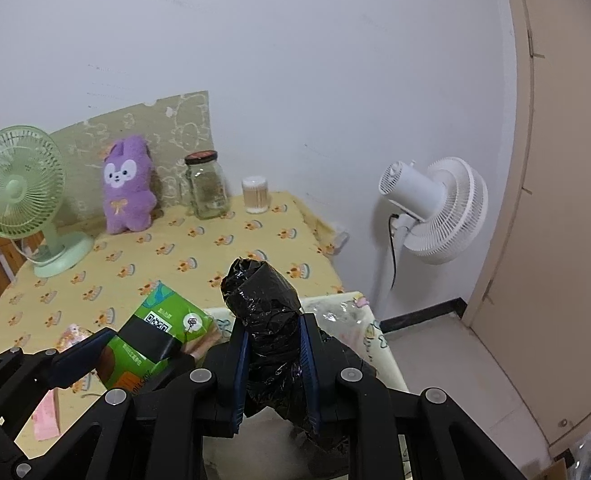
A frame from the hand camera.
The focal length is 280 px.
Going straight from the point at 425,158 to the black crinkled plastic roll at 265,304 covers 0.84 m.
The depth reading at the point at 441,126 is 0.73 m.
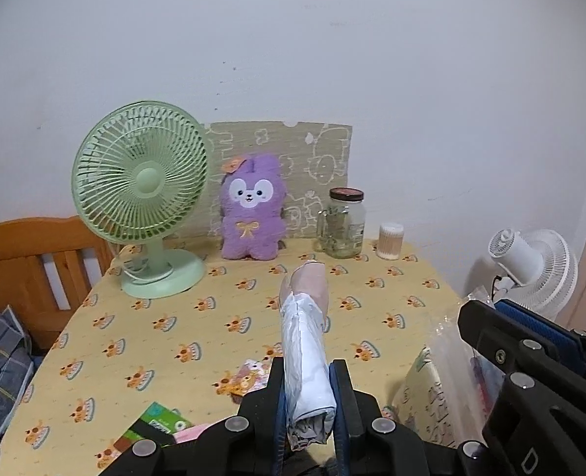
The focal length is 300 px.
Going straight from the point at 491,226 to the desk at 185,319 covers 0.86 m.
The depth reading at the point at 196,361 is 0.35 m.
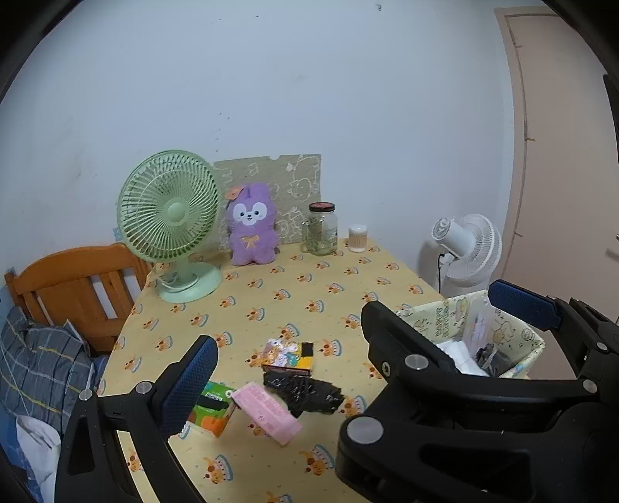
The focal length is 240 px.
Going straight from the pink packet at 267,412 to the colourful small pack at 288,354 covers 0.10 m.
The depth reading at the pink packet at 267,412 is 0.25 m.
